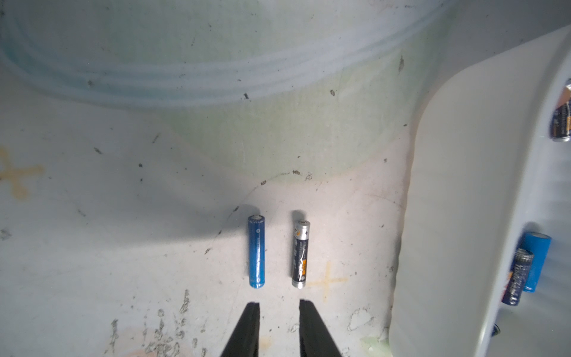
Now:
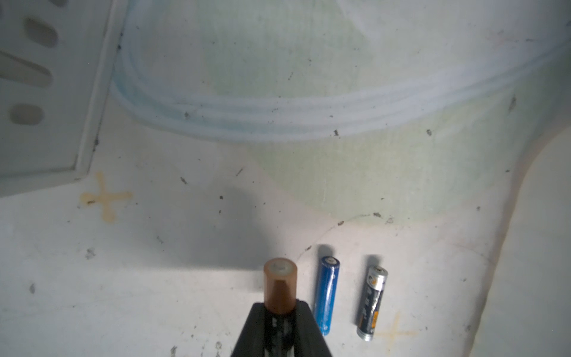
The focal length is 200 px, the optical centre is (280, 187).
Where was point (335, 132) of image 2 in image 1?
[245, 95]
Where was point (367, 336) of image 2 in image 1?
[299, 284]
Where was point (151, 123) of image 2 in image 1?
[52, 93]
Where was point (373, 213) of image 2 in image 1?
[292, 171]
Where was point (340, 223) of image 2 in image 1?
[263, 183]
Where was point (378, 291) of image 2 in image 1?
[303, 241]
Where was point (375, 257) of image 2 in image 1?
[300, 212]
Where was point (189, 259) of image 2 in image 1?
[116, 230]
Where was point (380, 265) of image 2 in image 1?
[305, 219]
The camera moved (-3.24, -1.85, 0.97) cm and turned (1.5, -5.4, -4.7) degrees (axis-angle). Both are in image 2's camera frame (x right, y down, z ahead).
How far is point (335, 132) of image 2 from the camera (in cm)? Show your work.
In image 1: (245, 95)
Lens distortion: small, but non-square pixels can throw off triangulation
Depth ≈ 10.1 cm
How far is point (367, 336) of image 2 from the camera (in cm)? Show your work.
In image 1: (299, 284)
Lens distortion: small, but non-square pixels can throw off triangulation
Depth ≈ 12.0 cm
